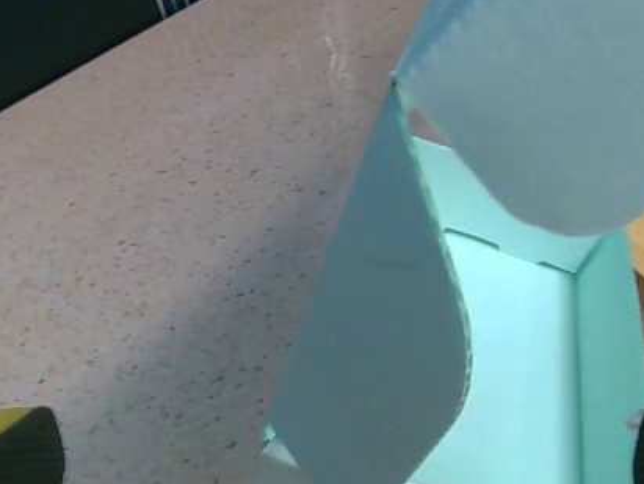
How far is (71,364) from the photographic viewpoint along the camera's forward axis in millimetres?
359

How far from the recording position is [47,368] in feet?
1.178

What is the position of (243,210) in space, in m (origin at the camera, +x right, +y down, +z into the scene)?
(-0.055, -0.023, 0.436)

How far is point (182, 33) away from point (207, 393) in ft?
1.492

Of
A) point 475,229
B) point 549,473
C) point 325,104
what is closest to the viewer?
point 549,473

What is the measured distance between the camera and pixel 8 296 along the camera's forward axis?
40.5cm

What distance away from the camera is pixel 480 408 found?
8.96 inches

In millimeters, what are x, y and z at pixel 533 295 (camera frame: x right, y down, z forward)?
(93, 23, 266)

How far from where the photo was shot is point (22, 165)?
0.512m

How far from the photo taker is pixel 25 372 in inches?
14.15

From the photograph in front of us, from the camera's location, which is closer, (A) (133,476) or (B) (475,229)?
(B) (475,229)

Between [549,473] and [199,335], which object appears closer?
[549,473]

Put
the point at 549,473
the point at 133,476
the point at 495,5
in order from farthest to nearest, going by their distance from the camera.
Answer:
the point at 133,476
the point at 549,473
the point at 495,5

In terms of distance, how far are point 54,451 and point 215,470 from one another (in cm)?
22.2

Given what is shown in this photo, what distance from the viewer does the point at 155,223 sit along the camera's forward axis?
438 millimetres

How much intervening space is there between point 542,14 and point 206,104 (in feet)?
1.645

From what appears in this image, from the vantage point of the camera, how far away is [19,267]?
1.388 feet

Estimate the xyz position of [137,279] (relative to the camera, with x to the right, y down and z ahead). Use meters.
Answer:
(-0.120, 0.024, 0.401)

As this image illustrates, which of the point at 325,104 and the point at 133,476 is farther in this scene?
the point at 325,104

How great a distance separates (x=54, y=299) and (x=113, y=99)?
0.245m

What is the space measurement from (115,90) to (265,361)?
0.363 m

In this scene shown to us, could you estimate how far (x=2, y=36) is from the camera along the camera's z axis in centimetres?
56.4

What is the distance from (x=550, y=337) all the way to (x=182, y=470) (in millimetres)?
186
